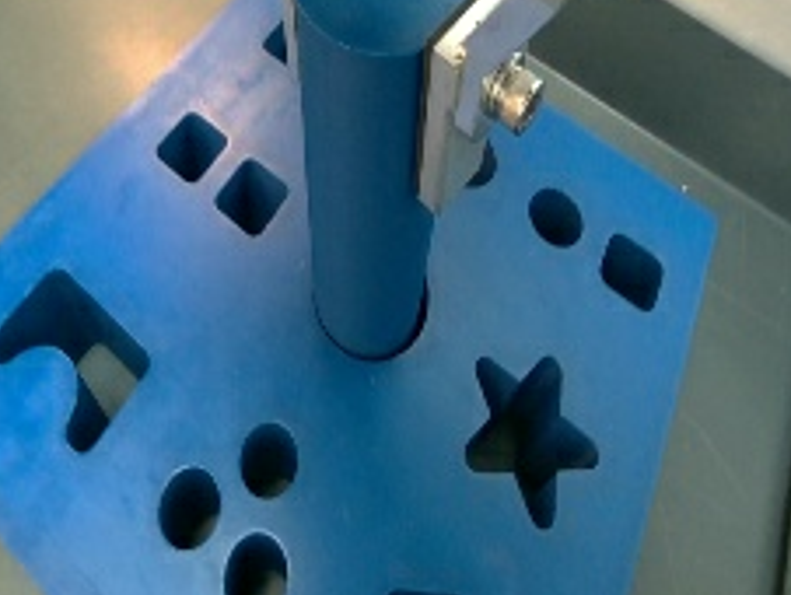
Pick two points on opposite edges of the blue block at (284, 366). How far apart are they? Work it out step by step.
Actual size ≈ 23.2 cm
Opposite edges: (7, 236), (638, 532)
Size in the image = √((638 - 7)² + (532 - 236)²) = 697 px
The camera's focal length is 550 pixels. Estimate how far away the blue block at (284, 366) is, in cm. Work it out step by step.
Distance = focal length × actual size / size in the image = 550 × 23.2 / 697 = 18.3 cm
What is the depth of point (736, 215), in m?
0.295
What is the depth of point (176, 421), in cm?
17.7
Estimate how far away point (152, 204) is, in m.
0.212
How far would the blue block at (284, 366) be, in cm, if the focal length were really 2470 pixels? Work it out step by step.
Distance = focal length × actual size / size in the image = 2470 × 23.2 / 697 = 82.2 cm
